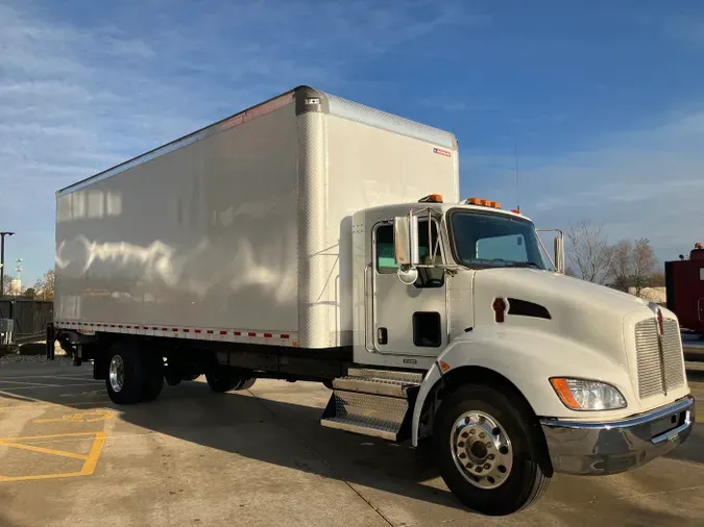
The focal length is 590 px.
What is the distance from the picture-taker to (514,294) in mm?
4777

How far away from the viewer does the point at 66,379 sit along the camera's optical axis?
1320 cm

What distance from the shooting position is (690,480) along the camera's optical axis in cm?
543

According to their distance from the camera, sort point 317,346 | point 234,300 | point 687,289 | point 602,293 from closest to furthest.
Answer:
point 602,293 < point 317,346 < point 234,300 < point 687,289

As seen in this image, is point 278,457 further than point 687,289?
No

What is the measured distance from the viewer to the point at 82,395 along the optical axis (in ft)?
35.3

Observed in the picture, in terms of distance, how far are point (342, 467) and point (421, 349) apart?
1.57 metres

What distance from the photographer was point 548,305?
456cm

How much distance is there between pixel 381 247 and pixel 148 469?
10.5ft

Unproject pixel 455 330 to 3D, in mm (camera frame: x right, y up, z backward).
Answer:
(891, -580, -5129)

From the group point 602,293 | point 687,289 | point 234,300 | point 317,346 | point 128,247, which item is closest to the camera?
point 602,293

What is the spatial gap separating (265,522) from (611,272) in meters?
26.6

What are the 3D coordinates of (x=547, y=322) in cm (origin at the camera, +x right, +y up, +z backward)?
(149, -45, -455)

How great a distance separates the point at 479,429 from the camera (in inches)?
179

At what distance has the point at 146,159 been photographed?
28.6ft

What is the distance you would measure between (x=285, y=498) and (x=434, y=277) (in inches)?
90.1

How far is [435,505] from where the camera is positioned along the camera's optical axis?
479cm

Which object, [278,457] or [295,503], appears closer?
[295,503]

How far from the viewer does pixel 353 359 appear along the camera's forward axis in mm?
6078

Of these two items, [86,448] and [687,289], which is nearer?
[86,448]

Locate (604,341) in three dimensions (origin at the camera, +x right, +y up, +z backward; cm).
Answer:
(182, -56, -429)

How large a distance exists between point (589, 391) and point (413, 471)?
2263mm

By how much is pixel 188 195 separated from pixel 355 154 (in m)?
2.71
